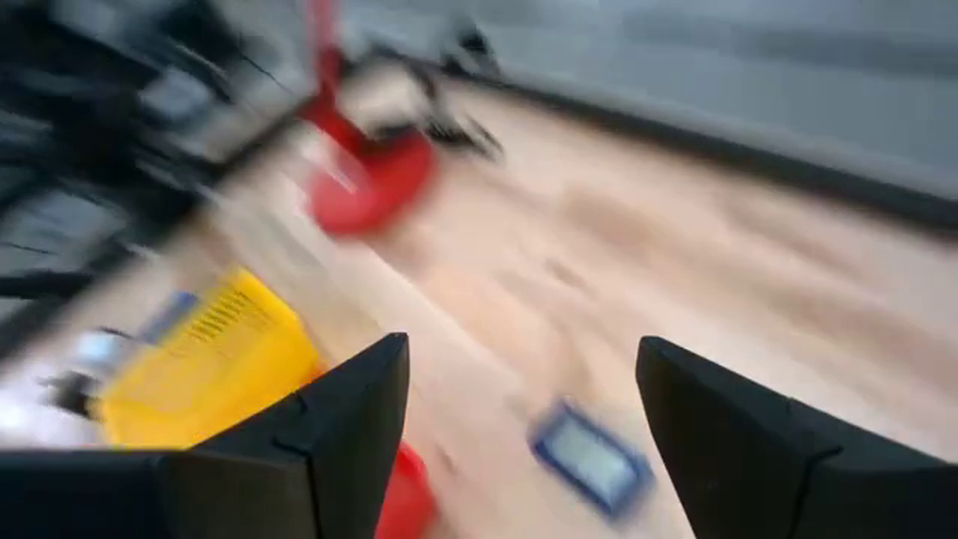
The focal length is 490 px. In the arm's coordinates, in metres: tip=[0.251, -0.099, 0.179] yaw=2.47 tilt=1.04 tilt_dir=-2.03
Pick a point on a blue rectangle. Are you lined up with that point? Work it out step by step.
Blue rectangle: pixel (589, 458)
Where the gripper would land if lowered vertically: (626, 517)
Error right in the picture: about -0.015 m
Error up in the picture: about 0.030 m
Picture right, in the arm's axes = (cos(yaw), sin(yaw)) = (cos(2.47), sin(2.47)) = (-0.783, 0.622)
Picture up, in the arm's axes = (-sin(yaw), cos(yaw)) = (-0.622, -0.783)
Move = error right * picture right + error up * picture up = -0.015 * (-0.783, 0.622) + 0.030 * (-0.622, -0.783) = (-0.007, -0.033) m
Target = tip + move = (0.251, -0.099) + (-0.007, -0.033) = (0.244, -0.132) m
Distance to move = sqrt((-0.007)^2 + (-0.033)^2) = 0.034 m
Lined up (within 0.02 m)? 0.034 >= 0.02, so no
